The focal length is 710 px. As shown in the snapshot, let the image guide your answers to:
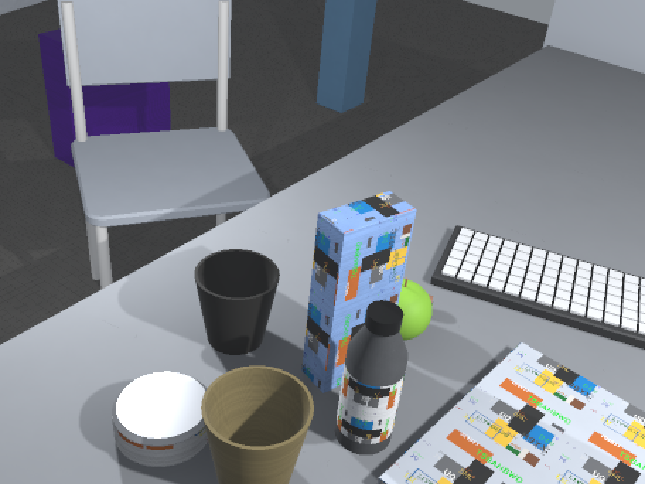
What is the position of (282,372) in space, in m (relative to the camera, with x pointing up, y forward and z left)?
(-0.108, 0.590, 0.033)

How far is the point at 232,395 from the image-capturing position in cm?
59.4

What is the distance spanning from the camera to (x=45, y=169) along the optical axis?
2676 millimetres

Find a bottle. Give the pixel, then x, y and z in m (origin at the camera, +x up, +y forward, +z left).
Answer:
[372,381], at (-0.114, 0.581, -0.041)

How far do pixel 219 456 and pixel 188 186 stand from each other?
4.204 ft

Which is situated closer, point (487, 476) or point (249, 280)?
point (487, 476)

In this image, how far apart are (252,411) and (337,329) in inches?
4.16

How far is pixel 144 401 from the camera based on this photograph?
616 millimetres

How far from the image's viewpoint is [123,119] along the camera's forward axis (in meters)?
2.775

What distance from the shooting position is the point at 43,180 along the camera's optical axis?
2.607 meters

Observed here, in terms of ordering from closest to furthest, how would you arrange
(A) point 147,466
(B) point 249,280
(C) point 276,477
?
(C) point 276,477, (A) point 147,466, (B) point 249,280

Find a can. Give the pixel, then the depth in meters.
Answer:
[160,419], 0.600 meters

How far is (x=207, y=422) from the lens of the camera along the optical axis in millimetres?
540

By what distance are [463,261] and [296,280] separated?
0.686 feet

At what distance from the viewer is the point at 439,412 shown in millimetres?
683

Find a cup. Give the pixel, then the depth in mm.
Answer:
(234, 316), 682 mm

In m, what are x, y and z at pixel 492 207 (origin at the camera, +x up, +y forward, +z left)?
(0.050, 1.022, -0.245)

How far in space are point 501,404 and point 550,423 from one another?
0.157ft

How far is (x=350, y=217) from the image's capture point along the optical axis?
0.607m

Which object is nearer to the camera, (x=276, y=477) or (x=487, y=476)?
(x=276, y=477)
